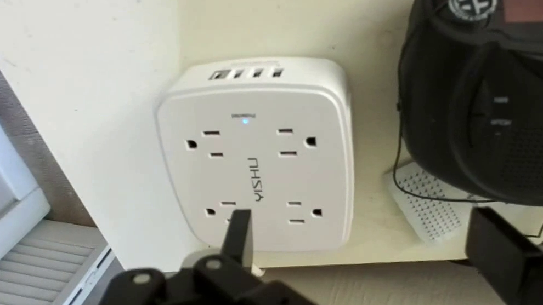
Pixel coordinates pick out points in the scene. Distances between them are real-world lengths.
How far is the spot at pixel [174, 42] away from the spot at pixel [101, 70]? Answer in a sentence.
The real-world distance between the spot at pixel [174, 42] and the spot at pixel [101, 70] is approximately 0.052 metres.
How far is the spot at pixel [26, 285] away from the spot at pixel [122, 183]? Answer in a sentence.
The real-world distance between the spot at pixel [26, 285] and the spot at pixel [122, 183] is approximately 1.085 metres.
How far is the spot at pixel [438, 172] away from the spot at pixel [194, 209]? Answer in a sentence.
The real-world distance between the spot at pixel [438, 172] and the spot at pixel [194, 209] is approximately 0.136 metres.
The spot at pixel [438, 172] is how far from the camera? Answer in a sentence.
The camera sees the spot at pixel [438, 172] at a depth of 0.193 metres.
I want the one farther from the camera, the spot at pixel [356, 235] or the spot at pixel [26, 285]. Answer in a sentence.
Between the spot at pixel [356, 235] and the spot at pixel [26, 285], the object deeper in the scene is the spot at pixel [26, 285].
What's the distance from my viewpoint to the spot at pixel [101, 70]? Answer in a sentence.
Along the camera's viewing axis, the spot at pixel [101, 70] is 0.245 metres out.
